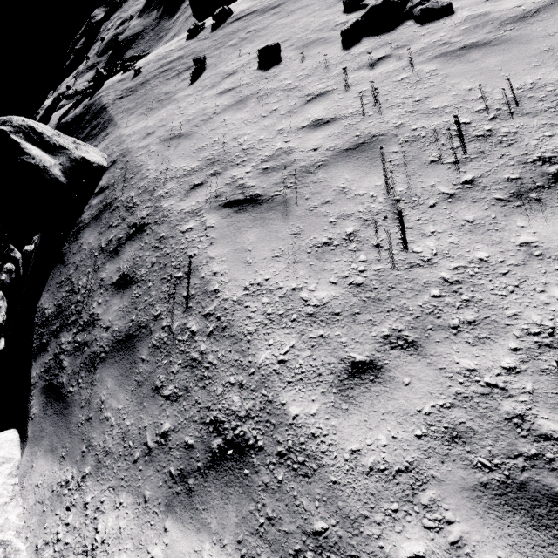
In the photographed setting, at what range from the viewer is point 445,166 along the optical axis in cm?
322

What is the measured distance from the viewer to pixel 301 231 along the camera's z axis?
340 cm

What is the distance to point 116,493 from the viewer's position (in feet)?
9.50

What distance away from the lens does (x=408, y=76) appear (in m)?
4.54

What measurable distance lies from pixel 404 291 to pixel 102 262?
524 cm

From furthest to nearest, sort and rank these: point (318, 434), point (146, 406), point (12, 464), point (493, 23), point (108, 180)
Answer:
point (108, 180)
point (493, 23)
point (12, 464)
point (146, 406)
point (318, 434)

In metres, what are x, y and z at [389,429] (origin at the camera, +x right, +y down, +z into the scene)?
(0.80, 1.09, 2.02)

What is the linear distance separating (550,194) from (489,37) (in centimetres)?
349

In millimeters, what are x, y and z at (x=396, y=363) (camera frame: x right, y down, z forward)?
(945, 678, 2248)

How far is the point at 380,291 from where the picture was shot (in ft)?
8.64

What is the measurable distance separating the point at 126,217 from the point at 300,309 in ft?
14.9

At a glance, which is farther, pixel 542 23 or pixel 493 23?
pixel 493 23

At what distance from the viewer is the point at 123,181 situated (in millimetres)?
6617

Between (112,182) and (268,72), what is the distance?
477cm

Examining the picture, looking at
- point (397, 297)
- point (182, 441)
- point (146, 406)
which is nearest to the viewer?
point (397, 297)

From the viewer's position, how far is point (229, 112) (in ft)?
21.1

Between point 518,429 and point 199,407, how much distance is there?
2567mm

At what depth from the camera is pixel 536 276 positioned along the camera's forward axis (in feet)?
7.47

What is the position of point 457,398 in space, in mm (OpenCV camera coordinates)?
(1274, 856, 1993)

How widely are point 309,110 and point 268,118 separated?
2.82 ft

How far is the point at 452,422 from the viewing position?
193 centimetres

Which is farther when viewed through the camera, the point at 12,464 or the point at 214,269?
the point at 12,464

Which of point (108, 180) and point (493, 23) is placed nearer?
point (493, 23)
